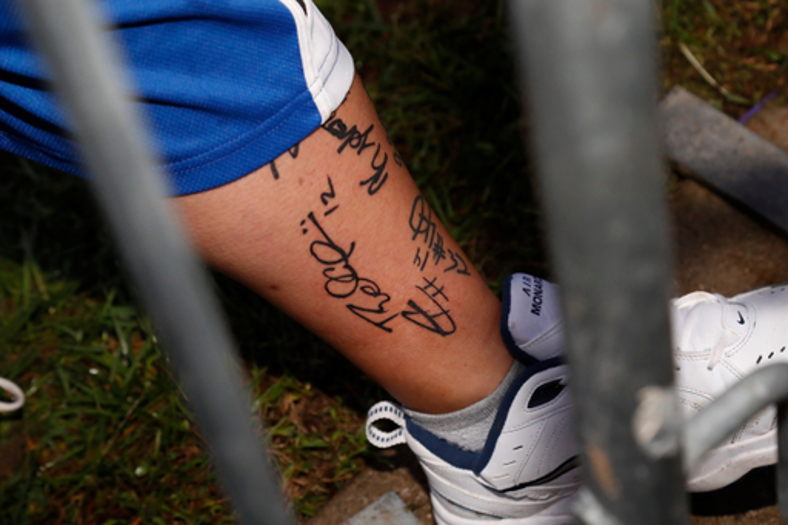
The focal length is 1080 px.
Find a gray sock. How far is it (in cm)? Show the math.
Position in the image: (468, 417)
Opposite edges: (436, 434), (524, 368)
Size in the image = sqrt((524 - 436)^2 + (434 - 368)^2) = 110 px
Real size ≈ 8.5 cm
Distance = focal length * real size / size in the image = 1080 * 8.5 / 110 = 83.5 cm
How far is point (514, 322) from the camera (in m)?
0.81
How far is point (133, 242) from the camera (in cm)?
45.0
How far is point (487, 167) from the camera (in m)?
1.10
